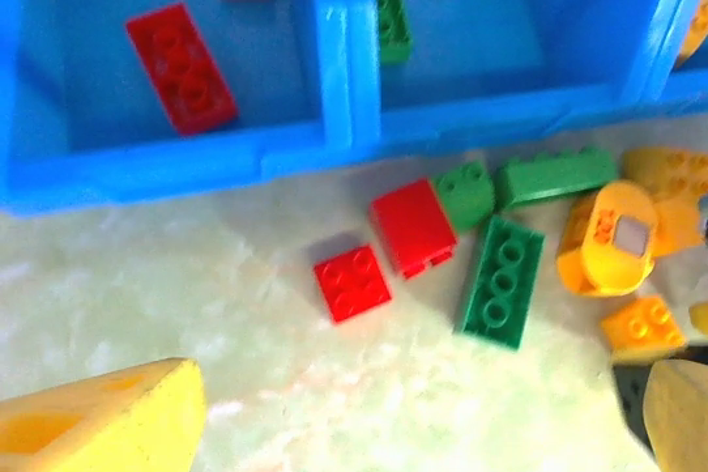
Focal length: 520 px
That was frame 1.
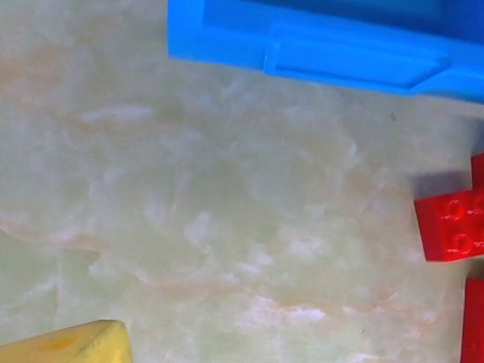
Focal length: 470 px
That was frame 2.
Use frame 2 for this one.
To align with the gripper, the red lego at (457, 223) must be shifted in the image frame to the left.
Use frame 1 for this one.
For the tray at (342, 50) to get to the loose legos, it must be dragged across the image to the right.
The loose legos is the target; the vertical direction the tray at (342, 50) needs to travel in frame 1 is down.
